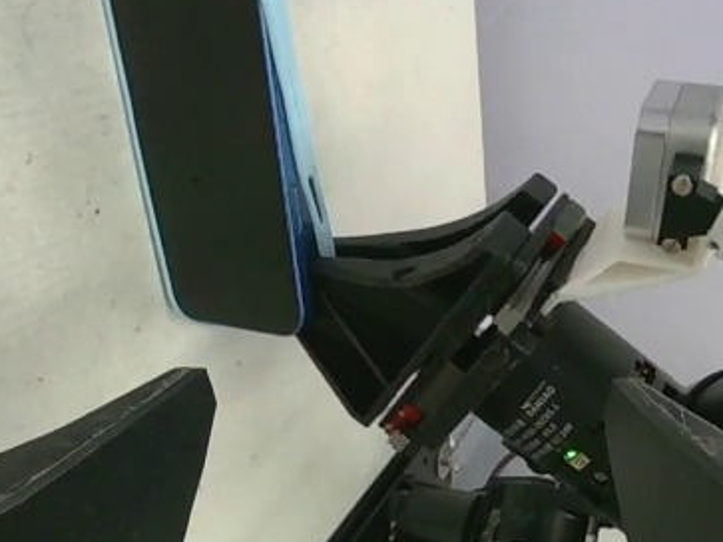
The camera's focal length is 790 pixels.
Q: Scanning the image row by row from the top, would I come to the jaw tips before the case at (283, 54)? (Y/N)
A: N.
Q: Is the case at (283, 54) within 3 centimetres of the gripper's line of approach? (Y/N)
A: N
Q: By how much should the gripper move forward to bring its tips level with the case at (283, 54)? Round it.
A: 6 inches in the pointing direction.
